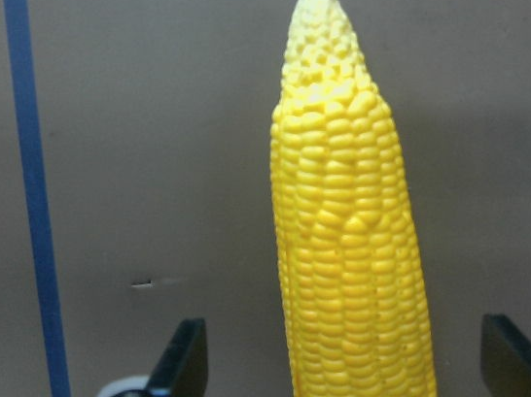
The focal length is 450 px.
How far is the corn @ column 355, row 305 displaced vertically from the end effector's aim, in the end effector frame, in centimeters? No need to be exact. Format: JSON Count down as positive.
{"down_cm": -2}

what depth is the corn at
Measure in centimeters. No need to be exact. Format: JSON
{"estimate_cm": 13}

